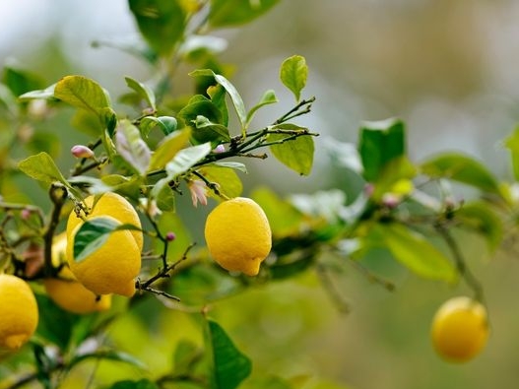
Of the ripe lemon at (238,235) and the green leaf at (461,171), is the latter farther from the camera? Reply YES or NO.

YES.

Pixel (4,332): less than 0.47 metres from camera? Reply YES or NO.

NO.

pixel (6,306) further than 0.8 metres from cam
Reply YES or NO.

YES.

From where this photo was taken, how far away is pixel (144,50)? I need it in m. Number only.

1.52

